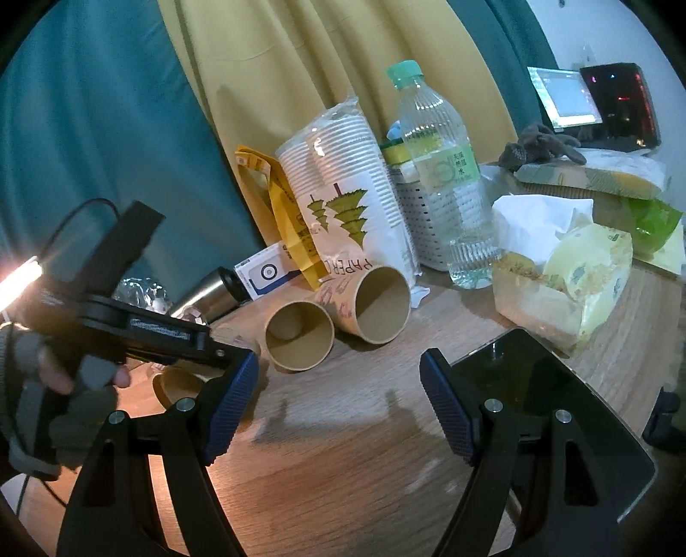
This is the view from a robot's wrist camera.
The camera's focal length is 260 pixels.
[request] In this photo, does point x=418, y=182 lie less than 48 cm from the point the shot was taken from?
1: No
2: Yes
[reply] 2
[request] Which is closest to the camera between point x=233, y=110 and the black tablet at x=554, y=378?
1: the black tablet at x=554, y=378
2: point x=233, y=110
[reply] 1
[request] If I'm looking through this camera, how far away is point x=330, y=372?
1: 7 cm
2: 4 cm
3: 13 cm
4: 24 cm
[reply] 4
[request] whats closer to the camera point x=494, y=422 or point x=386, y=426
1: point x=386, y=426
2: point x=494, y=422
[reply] 2
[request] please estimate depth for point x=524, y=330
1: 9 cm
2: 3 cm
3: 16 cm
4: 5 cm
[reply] 3
